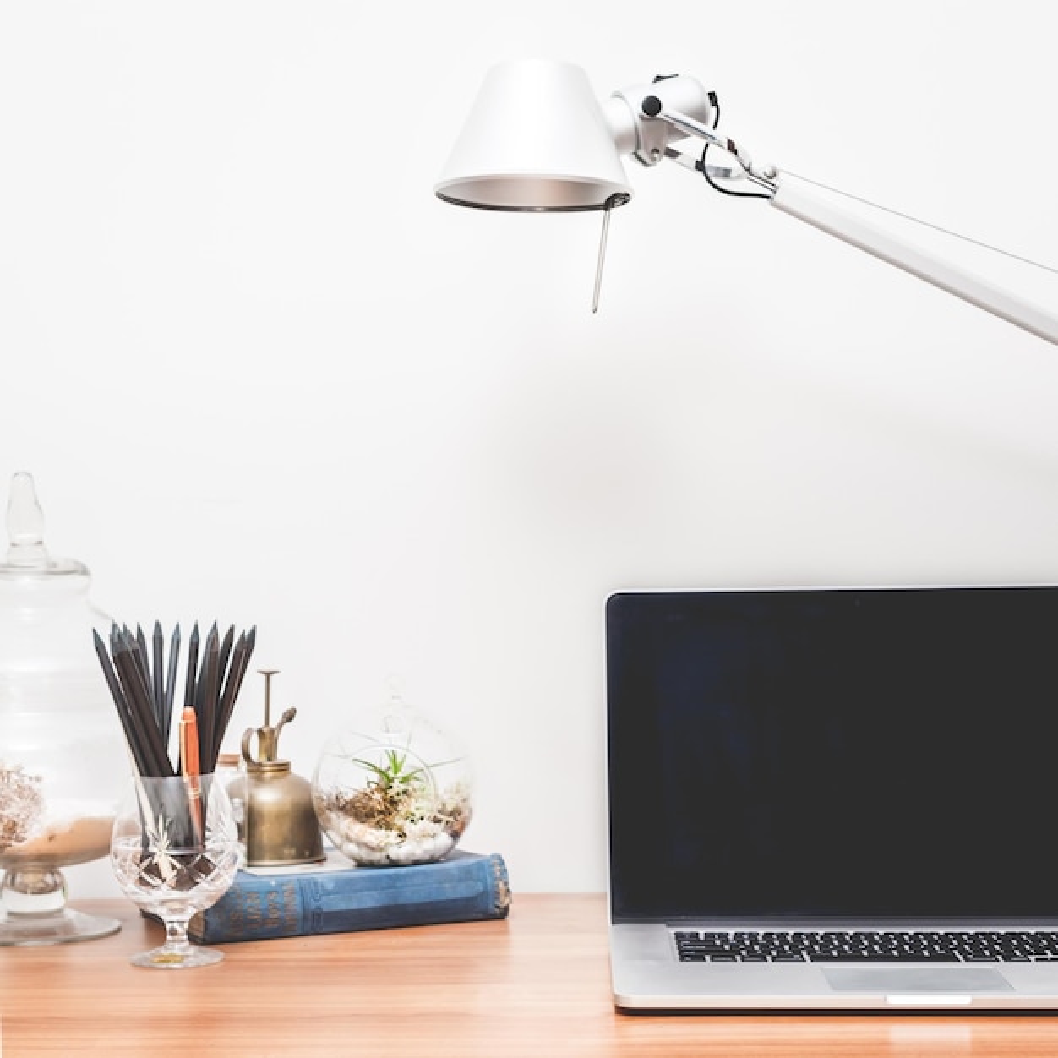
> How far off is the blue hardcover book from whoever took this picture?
1.60 metres.
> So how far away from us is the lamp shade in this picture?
1.44 metres.
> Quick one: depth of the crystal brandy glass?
1.51 metres.
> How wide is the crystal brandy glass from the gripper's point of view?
0.09 metres.
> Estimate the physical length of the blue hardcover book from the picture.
0.24 metres.
